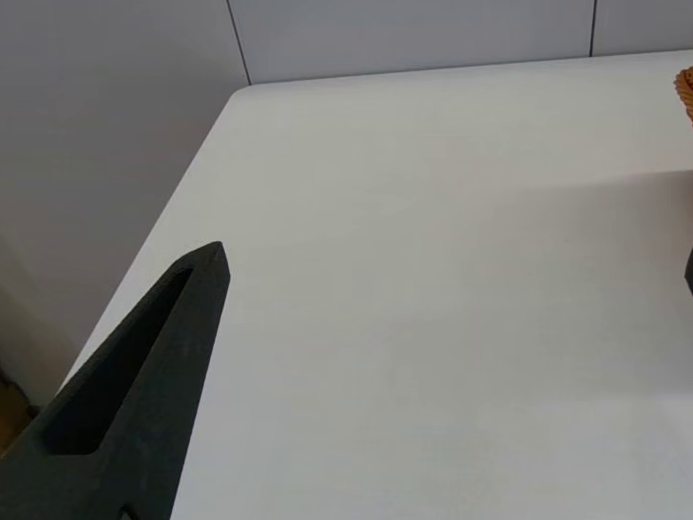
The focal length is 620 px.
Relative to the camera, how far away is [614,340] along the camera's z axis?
36.1 centimetres

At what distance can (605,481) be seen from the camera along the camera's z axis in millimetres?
292

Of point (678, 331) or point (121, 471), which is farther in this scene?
point (678, 331)

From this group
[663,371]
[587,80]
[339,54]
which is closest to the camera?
[663,371]

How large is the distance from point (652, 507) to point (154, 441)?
275mm

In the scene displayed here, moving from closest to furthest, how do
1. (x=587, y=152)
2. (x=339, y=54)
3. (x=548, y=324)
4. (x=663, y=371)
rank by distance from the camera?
(x=663, y=371) → (x=548, y=324) → (x=587, y=152) → (x=339, y=54)

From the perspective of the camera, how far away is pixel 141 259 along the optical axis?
0.494m

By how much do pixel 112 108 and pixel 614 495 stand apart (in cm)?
68.2

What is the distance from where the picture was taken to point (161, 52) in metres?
0.712

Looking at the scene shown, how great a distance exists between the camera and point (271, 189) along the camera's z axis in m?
0.549

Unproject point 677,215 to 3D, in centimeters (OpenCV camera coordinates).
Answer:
(25.4, -3.5, 44.5)

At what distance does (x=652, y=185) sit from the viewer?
48.0 centimetres

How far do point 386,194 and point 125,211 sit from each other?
17.90 inches

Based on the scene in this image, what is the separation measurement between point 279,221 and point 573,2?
0.412 m

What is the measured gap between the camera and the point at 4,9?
0.692 metres

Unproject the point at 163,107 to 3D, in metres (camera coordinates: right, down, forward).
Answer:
(-0.209, -0.176, 0.751)

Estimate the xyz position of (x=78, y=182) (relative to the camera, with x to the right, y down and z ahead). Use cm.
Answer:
(-33.4, -9.6, 82.2)

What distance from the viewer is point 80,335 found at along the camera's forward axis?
3.292 feet

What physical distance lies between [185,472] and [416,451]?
123 millimetres

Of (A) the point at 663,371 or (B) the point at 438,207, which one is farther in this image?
(B) the point at 438,207

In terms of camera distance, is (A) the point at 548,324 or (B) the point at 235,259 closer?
(A) the point at 548,324

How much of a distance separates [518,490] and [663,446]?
0.082 meters

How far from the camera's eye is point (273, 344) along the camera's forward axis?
1.319ft
